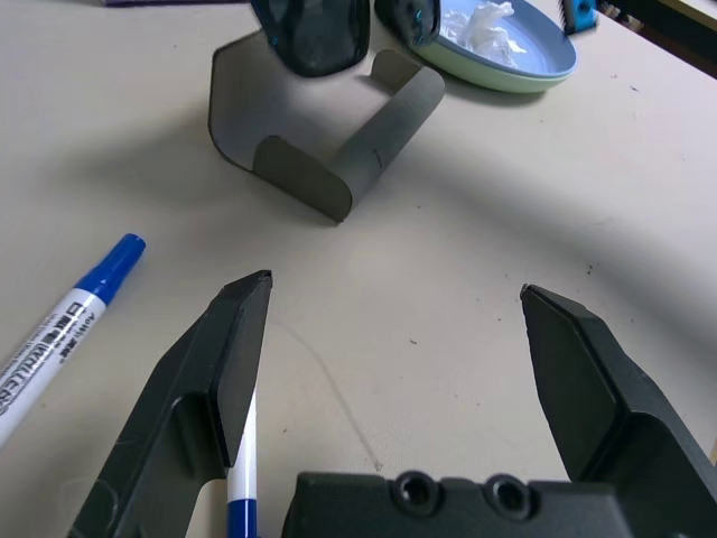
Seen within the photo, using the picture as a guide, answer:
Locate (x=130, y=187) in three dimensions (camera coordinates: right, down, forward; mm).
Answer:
(-110, -41, 211)

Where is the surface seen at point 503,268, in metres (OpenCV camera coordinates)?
(0.082, -0.002, 0.250)

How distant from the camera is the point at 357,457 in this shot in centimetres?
16.5

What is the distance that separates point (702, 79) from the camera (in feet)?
1.96

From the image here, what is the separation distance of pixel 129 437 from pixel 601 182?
0.37 meters

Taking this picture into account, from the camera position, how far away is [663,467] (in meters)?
0.07

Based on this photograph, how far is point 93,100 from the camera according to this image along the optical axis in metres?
0.24

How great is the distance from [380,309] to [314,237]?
0.05 m

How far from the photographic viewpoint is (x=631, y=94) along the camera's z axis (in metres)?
0.48

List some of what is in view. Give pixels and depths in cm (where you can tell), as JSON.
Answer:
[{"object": "crumpled white tissue", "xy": [485, 21], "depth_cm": 35.9}, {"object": "light-blue plate", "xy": [527, 71]}]

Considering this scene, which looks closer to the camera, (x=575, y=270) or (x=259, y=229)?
(x=259, y=229)

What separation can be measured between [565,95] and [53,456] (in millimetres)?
476

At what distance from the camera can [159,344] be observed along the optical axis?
0.17m

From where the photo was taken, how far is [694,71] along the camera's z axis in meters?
0.61

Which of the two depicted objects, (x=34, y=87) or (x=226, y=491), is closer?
(x=226, y=491)

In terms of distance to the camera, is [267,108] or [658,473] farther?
[267,108]

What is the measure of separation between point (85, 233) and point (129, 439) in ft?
0.51

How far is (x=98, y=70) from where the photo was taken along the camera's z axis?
10.09 inches
